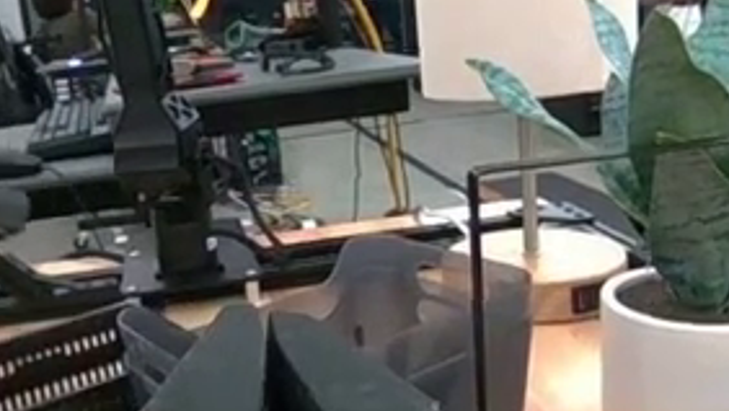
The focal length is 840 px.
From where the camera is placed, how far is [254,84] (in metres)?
1.095

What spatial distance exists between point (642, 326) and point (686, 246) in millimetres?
48

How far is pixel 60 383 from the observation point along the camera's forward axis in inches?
20.24

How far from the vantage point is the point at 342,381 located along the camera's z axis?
0.082 metres

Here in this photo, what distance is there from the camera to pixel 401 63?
115.8cm

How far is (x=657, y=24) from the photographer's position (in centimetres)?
38.4

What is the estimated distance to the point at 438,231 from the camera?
85.3cm

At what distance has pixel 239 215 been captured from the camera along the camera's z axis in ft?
3.077

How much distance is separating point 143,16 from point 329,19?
0.811 m

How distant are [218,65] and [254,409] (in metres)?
1.211

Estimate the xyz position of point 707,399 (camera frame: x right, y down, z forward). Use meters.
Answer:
(0.171, 0.099, 0.474)

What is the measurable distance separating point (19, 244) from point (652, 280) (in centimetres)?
74.1

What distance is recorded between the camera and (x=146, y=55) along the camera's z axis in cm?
68.2

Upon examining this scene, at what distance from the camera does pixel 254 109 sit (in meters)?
1.090

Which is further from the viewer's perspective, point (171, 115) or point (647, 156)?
point (171, 115)

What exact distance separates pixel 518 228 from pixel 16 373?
18.81 inches

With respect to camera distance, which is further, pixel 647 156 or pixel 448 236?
pixel 448 236

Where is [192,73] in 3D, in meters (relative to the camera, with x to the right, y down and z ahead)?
(-0.252, -0.193, 1.205)

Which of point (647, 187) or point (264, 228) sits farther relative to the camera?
point (264, 228)

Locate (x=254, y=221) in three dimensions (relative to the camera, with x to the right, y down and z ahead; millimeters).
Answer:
(-118, 16, 886)

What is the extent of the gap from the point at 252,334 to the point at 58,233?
3.240ft
